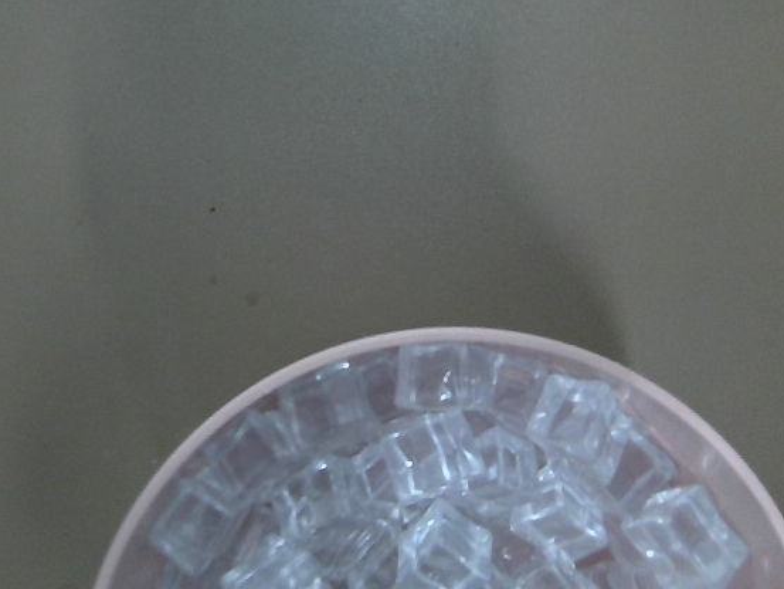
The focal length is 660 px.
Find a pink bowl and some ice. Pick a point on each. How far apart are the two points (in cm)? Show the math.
Pink bowl: at (132, 567), depth: about 20.9 cm
Ice: at (444, 549), depth: about 21.4 cm
Difference across the image: about 10.0 cm
Depth difference = 21.4 - 20.9 = 0.5 cm
Straight-line distance = sqrt(difference across the image^2 + depth difference^2) = sqrt(10.0^2 + 0.5^2) = 10.0 cm
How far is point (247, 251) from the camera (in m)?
0.269
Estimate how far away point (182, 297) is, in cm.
27.0
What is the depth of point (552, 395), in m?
0.206
